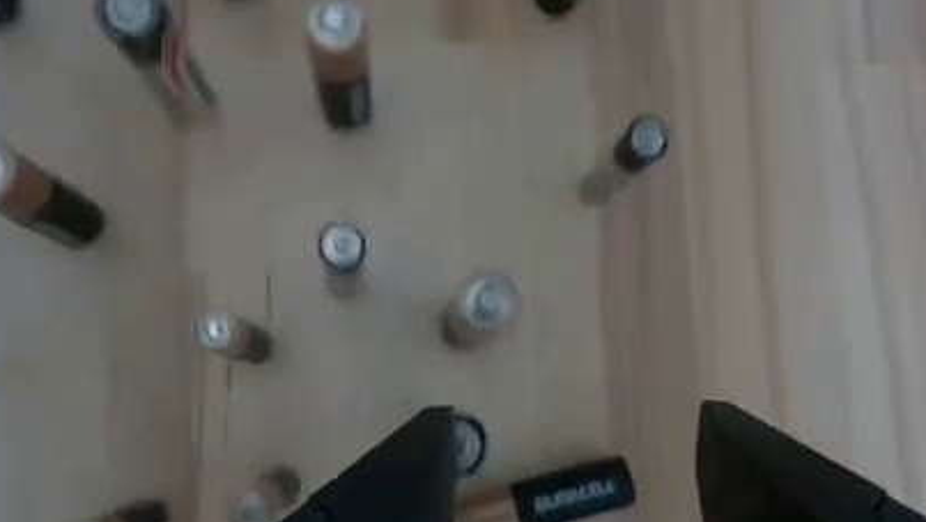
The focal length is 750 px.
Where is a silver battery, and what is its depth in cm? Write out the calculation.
Pixel: (481, 311)
Edge pixels: (460, 294), (499, 333)
Size in the image = √((499 - 460)² + (333 - 294)²) = 55 px
Physical size ≈ 1.1 cm
Distance from the camera = focal length · physical size / size in the image = 750 · 1.1 / 55 = 15.0 cm
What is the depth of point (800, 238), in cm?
22.1
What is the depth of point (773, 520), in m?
0.078
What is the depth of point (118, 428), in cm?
18.9
